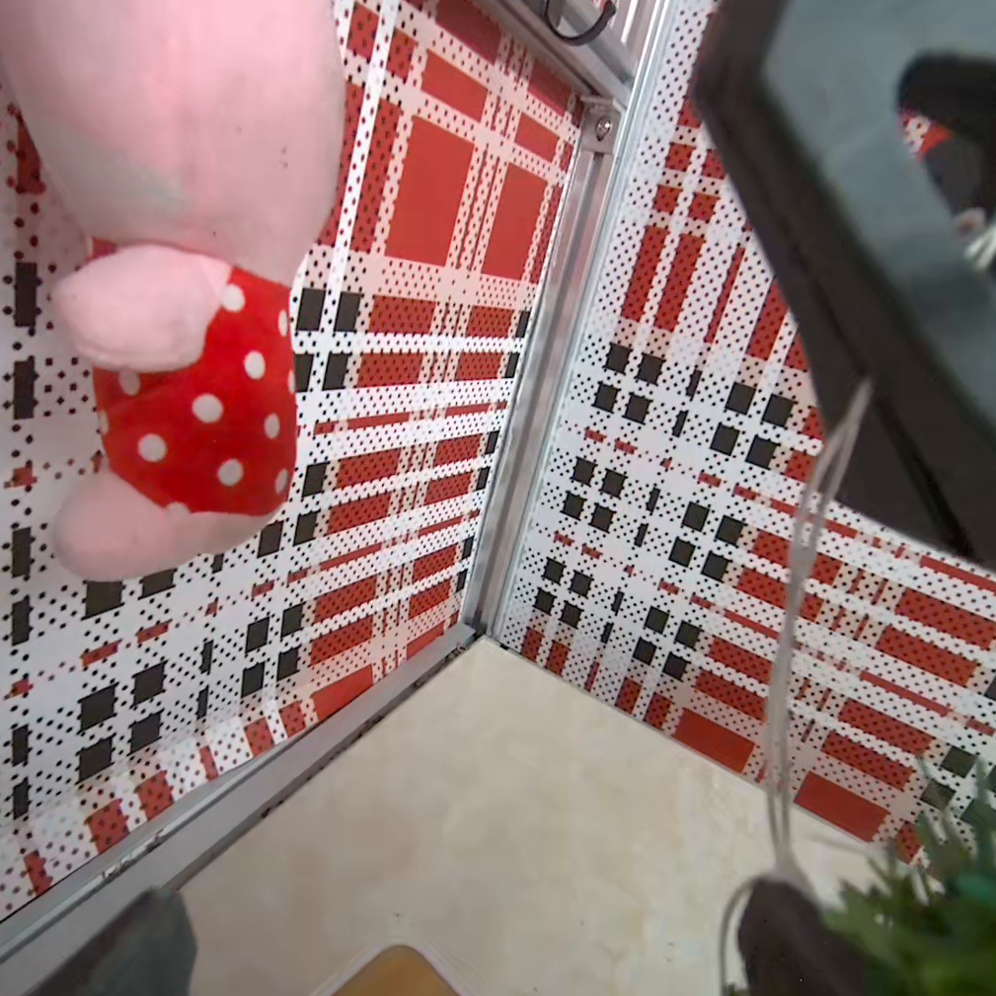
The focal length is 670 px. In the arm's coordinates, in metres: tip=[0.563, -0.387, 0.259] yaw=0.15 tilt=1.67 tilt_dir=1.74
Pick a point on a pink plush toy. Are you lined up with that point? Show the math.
Pink plush toy: at (173, 63)
Spot straight below the gripper: below the image
Offset right in the image ≈ -0.088 m
Offset up in the image ≈ 0.104 m
Image right, in the arm's axes = (cos(yaw), sin(yaw)) = (cos(0.15), sin(0.15)) = (0.989, 0.149)
Image up, in the arm's axes = (-sin(yaw), cos(yaw)) = (-0.149, 0.989)
Move = offset right × image right + offset up × image up = -0.088 × (0.989, 0.149) + 0.104 × (-0.149, 0.989) = (-0.103, 0.090) m
Goal = tip + move = (0.563, -0.387) + (-0.103, 0.090) = (0.460, -0.297) m
Length of the move = √((-0.103)² + 0.090²) = 0.137 m
Lined up (within 0.02 m)? 0.137 ≥ 0.02, so no
